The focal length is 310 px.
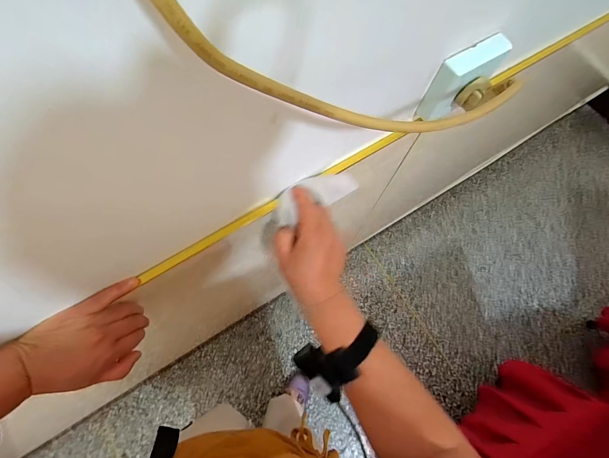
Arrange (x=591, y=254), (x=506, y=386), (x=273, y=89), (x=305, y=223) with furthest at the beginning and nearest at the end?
(x=591, y=254)
(x=506, y=386)
(x=305, y=223)
(x=273, y=89)

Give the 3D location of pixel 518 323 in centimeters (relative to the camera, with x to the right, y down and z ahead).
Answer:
(88.4, 39.0, 129.1)

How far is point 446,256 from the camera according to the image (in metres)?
1.360

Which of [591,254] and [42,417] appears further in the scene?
[591,254]

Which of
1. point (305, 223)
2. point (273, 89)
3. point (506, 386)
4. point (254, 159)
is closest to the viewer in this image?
point (273, 89)

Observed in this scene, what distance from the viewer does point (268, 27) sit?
18.6 centimetres

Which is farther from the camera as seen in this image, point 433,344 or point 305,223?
point 433,344

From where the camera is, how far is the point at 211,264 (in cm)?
125.2

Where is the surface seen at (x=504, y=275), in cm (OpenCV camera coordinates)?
(85.4, 19.8, 133.5)

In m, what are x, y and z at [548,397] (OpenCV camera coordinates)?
(0.700, 0.483, 0.897)

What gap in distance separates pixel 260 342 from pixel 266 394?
18.5 cm

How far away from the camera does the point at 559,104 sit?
128.7 cm

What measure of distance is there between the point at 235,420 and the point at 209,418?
6.3 centimetres

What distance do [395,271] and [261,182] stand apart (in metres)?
1.078

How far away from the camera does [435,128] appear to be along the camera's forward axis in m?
0.245

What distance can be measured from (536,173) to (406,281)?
0.806m

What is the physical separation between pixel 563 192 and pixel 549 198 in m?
0.082

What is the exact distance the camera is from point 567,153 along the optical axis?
4.932 feet

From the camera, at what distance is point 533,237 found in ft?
4.550

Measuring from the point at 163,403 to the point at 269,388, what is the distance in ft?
1.316

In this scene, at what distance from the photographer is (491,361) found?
1235mm

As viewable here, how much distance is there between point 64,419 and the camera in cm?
115.7
